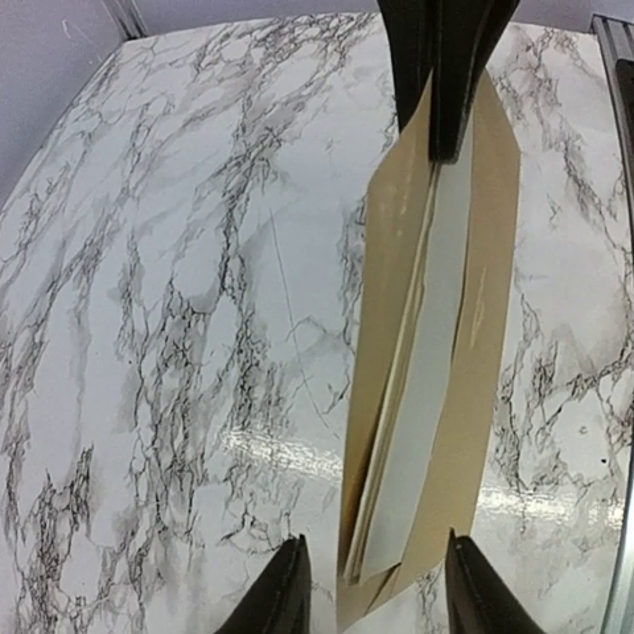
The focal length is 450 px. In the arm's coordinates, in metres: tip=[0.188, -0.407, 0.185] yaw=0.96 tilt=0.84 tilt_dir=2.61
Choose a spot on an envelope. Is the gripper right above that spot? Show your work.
Envelope: pixel (440, 221)
Where the gripper would land: (387, 548)
Gap right in the picture ≈ 0.019 m
Gap up in the picture ≈ 0.086 m
Picture right, in the arm's axes = (cos(yaw), sin(yaw)) = (cos(0.96), sin(0.96)) = (0.574, 0.819)
Picture up, in the arm's axes = (-sin(yaw), cos(yaw)) = (-0.819, 0.574)
Move = gap right · picture right + gap up · picture up = 0.019 · (0.574, 0.819) + 0.086 · (-0.819, 0.574) = (-0.060, 0.065) m
New position = tip + move = (0.188, -0.407) + (-0.060, 0.065) = (0.128, -0.342) m
Length of the move = √((-0.060)² + 0.065²) = 0.088 m
Lined up (within 0.02 m)? 0.088 ≥ 0.02, so no
